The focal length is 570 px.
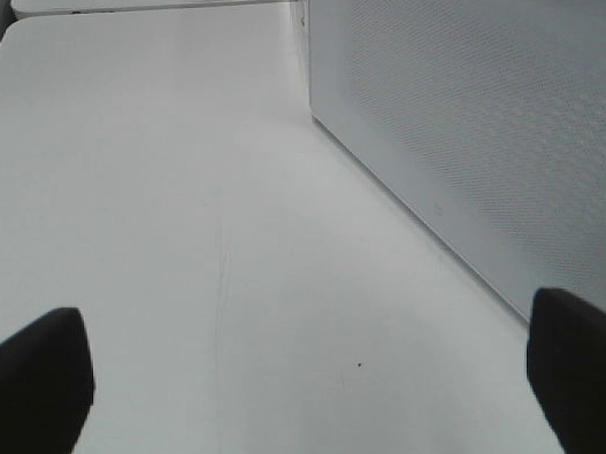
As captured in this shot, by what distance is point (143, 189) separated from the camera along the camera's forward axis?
49.3 centimetres

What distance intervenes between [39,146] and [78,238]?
126 millimetres

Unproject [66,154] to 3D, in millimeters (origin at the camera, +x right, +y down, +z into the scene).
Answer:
(-216, -66, 523)

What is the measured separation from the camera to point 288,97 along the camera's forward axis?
1.853 ft

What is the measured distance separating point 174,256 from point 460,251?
8.68 inches

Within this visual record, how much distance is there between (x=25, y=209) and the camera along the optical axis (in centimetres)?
48.2

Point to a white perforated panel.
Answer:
(500,122)

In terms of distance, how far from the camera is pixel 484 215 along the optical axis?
14.92 inches

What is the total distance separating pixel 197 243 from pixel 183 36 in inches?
11.75

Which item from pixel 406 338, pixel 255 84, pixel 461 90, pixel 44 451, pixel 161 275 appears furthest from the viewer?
pixel 255 84

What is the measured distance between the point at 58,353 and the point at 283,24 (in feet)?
1.958

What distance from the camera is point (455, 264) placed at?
43.4 centimetres

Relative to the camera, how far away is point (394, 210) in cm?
46.9

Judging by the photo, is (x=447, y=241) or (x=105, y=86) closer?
(x=447, y=241)

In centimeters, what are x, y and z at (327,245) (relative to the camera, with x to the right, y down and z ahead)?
(1.9, 1.5, 45.0)

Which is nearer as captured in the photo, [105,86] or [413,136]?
[413,136]

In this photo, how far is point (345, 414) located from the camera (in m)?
0.366

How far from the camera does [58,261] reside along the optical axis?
44.8 centimetres
